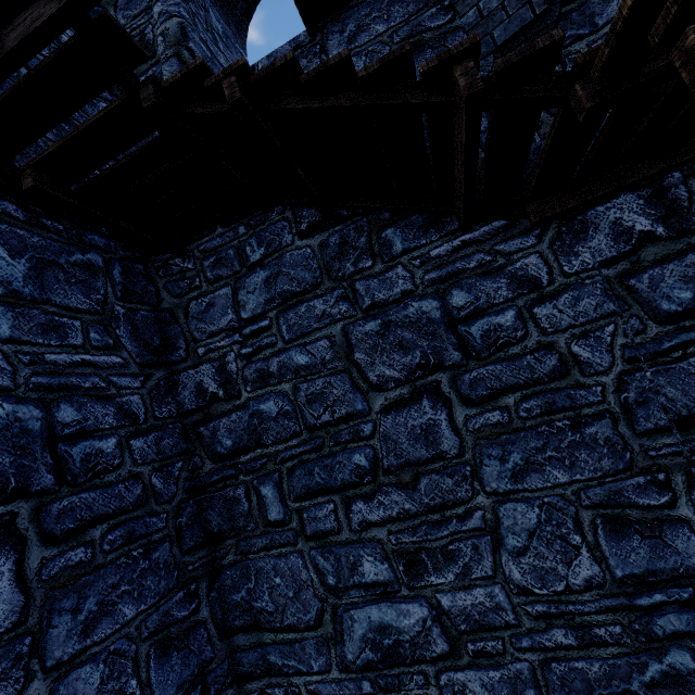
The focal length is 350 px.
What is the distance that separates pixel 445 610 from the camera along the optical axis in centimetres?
325

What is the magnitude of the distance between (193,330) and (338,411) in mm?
2160

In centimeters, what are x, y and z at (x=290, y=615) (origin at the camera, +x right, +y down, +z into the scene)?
(-61, 285, 370)

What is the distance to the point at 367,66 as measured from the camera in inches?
82.3

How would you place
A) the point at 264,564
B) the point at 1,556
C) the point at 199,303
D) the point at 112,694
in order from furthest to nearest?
the point at 199,303
the point at 264,564
the point at 112,694
the point at 1,556

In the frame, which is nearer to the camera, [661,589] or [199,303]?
[661,589]

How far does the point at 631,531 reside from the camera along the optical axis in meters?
2.87

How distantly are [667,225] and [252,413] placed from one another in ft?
14.4

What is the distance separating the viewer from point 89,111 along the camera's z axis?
4711 mm

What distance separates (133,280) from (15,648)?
11.6 ft

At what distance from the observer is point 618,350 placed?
9.87ft

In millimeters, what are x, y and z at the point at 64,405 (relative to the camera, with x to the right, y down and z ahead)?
(-2568, 527, 3154)

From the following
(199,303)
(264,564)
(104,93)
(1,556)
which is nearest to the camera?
(1,556)

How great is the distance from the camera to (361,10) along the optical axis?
13.3 feet

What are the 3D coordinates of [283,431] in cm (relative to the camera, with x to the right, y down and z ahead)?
(-71, 95, 390)

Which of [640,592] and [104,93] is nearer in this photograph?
[640,592]

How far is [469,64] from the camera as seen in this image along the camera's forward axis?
180cm

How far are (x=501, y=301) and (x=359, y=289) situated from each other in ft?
4.66

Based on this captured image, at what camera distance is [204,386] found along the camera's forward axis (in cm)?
428

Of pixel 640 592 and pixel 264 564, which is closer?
pixel 640 592

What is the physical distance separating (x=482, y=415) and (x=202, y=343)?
334 cm

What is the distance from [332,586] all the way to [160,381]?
3.00 meters

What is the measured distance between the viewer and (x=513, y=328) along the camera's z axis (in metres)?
3.28
